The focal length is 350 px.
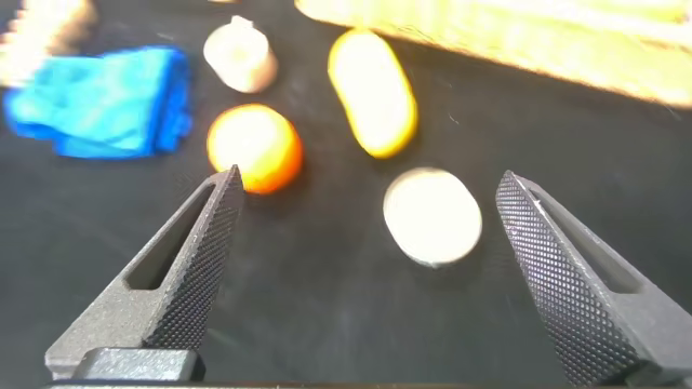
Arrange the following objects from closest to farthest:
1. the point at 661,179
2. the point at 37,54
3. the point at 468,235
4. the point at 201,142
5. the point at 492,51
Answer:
the point at 468,235 → the point at 661,179 → the point at 492,51 → the point at 201,142 → the point at 37,54

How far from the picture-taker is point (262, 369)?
0.926 ft

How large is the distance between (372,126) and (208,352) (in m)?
0.235

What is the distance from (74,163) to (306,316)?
12.27 inches

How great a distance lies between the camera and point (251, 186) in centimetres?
29.7

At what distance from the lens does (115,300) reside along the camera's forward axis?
79 mm

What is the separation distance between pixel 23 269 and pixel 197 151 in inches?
8.23

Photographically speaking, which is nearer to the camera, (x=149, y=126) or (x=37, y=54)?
(x=149, y=126)

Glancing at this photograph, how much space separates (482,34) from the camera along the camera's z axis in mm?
312

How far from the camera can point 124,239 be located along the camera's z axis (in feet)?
1.122

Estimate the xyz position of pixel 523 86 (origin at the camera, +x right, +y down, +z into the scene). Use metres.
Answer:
(0.166, -0.102, 0.321)

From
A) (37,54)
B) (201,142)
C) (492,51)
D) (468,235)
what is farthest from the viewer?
(37,54)

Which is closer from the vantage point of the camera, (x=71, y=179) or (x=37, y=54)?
(x=71, y=179)

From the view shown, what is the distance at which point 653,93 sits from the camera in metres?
0.290

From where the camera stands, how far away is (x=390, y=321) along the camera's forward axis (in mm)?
276

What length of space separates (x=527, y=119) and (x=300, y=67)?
229 millimetres

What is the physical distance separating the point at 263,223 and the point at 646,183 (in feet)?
1.044

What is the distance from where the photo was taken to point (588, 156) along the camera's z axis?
0.289 metres

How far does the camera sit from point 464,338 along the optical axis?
0.262 metres

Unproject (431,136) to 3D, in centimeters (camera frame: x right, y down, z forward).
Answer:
(8.1, -5.6, 32.1)

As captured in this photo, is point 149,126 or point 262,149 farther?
point 149,126

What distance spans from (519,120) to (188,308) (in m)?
0.312

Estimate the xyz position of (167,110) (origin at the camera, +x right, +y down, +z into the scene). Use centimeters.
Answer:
(-18.3, -9.1, 36.2)
